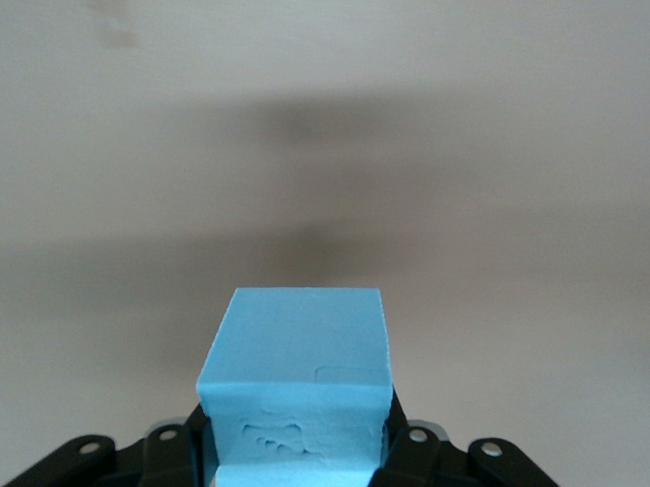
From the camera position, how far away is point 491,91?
0.27 meters

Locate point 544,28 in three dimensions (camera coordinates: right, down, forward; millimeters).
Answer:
(139, -141, 251)

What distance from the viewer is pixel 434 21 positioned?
9.69 inches

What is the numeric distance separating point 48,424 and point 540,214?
50.4cm

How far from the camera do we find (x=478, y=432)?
1.395 feet

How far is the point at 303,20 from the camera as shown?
244mm

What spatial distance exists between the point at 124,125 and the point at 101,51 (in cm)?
4.6

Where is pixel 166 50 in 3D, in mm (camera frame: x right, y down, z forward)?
(-103, -126, 248)

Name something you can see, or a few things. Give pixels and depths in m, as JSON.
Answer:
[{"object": "block", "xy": [296, 359], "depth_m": 0.125}]

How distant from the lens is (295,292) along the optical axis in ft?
0.53

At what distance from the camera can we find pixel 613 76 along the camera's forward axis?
0.27m

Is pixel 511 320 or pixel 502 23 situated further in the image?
pixel 511 320

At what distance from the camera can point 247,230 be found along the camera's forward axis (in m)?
0.31

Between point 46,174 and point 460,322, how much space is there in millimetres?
353

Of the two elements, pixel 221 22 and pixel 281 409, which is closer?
pixel 281 409

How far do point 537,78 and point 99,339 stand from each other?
1.339 ft

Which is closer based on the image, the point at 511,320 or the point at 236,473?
the point at 236,473

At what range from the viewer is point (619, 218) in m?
0.32
